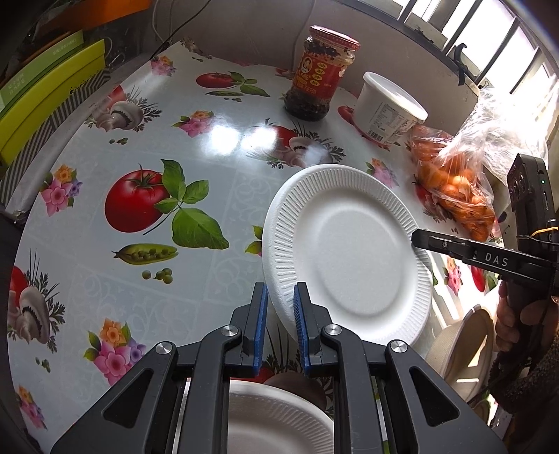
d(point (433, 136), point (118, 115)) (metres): 0.508
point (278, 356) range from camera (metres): 0.140
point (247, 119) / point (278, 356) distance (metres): 0.260
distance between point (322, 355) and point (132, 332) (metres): 0.137
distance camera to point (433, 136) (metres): 0.291
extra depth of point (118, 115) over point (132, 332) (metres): 0.067
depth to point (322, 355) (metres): 0.069
